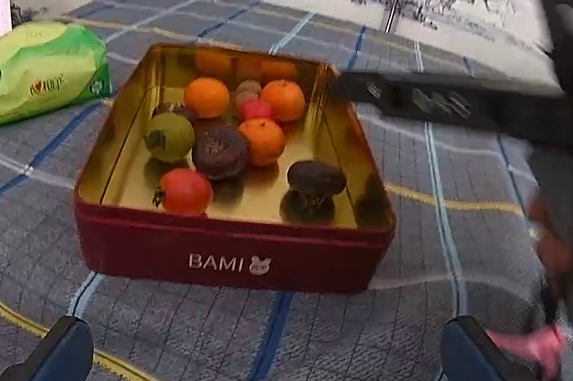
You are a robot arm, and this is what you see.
Of the green fruit located at [170, 135] and the green tissue pack, the larger object in real life is the green tissue pack.
direction to move the green tissue pack to reach the green fruit located at [170, 135], left or right: right
the on-screen vertical direction for getting the red tomato located at [182, 193] to the green tissue pack is up
To reach the horizontal middle of the picture, the red tomato located at [182, 193] must slide right.
